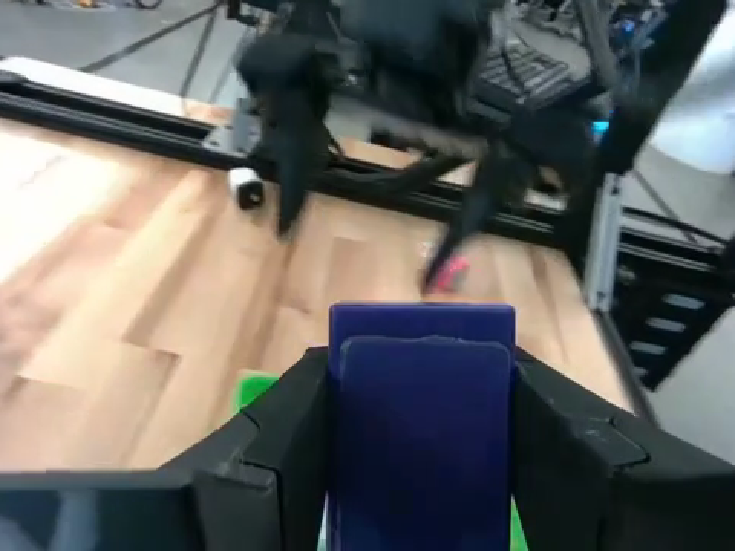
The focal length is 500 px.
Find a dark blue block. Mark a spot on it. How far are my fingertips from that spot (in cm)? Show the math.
Where the fingertips would meet: pixel (414, 367), depth ~ 11.0 cm
Dark blue block: pixel (420, 495), depth ~ 8.5 cm
Ahead = object depth - fingertip depth = 8.5 - 11.0 = -2.5 cm
Right of the fingertips ~ -0.1 cm
Down from the fingertips ~ 1.8 cm
Distance = sqrt(ahead**2 + right**2 + down**2) = sqrt((-2.5)**2 + (-0.1)**2 + 1.8**2) = 3.1 cm
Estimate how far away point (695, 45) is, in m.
0.46
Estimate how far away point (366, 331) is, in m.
0.09
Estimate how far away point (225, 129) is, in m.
0.60
